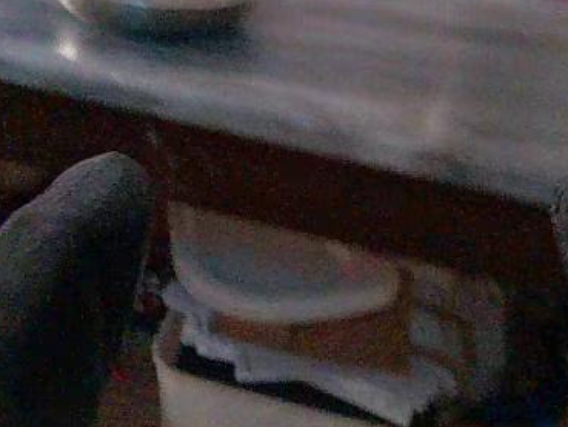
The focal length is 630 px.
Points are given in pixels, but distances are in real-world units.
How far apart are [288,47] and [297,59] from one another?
0.02 m

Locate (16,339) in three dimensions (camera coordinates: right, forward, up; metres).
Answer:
(-0.026, 0.063, -0.012)

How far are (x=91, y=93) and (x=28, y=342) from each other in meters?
0.28

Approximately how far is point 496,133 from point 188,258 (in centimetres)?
55.6

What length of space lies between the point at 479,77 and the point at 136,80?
21.1cm

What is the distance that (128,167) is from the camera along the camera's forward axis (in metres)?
0.10

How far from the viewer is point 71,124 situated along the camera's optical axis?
1.099ft

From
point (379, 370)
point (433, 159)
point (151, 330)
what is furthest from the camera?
point (151, 330)

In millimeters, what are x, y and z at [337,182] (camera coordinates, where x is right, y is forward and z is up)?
(28, 321, 17)

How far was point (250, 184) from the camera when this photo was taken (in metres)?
0.34

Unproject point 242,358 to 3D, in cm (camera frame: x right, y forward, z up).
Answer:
(-5.0, 76.6, -17.1)

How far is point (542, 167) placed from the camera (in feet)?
0.99

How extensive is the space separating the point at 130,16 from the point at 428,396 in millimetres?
589

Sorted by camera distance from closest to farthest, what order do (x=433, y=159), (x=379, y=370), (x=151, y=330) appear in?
1. (x=433, y=159)
2. (x=379, y=370)
3. (x=151, y=330)

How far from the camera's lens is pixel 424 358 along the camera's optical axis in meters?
0.79

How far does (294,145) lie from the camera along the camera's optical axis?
0.31 metres

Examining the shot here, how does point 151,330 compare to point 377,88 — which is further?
point 151,330

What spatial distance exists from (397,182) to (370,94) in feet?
0.20

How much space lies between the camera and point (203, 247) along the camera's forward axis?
83.5 cm

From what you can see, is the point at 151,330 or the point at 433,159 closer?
the point at 433,159

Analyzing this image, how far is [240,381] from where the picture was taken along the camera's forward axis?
768 mm

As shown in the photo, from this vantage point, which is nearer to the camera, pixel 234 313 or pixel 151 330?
pixel 234 313

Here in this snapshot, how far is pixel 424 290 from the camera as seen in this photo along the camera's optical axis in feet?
2.85
